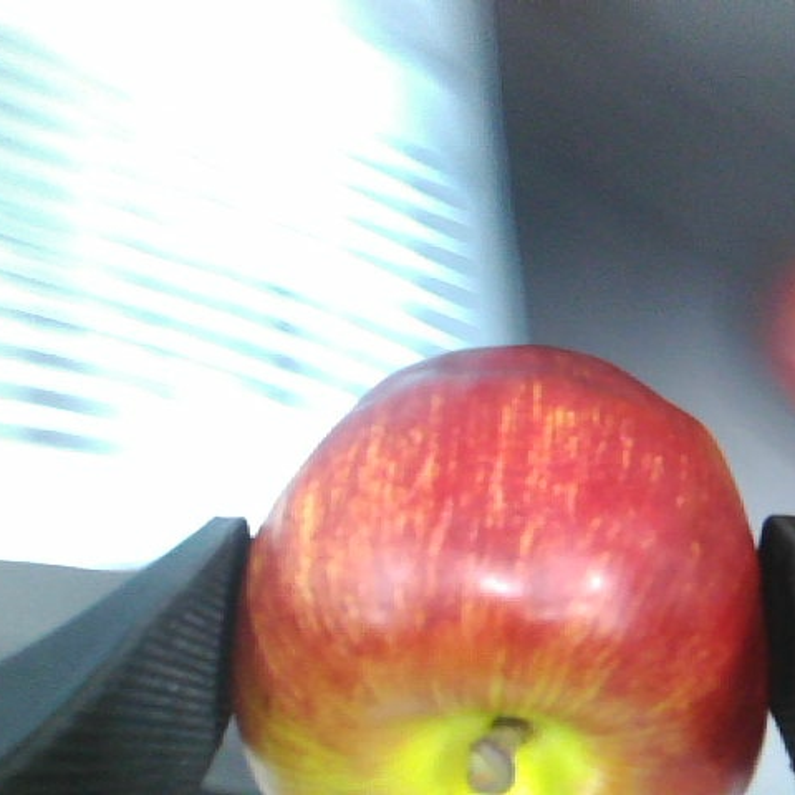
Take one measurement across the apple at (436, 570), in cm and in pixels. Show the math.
Actual span: about 6.8 cm
Opposite edges: (249, 570), (757, 570)
Span in the image = 757 - 249 = 508 px
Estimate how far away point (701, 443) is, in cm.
12.3
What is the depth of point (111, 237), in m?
0.31
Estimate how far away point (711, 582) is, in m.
0.11
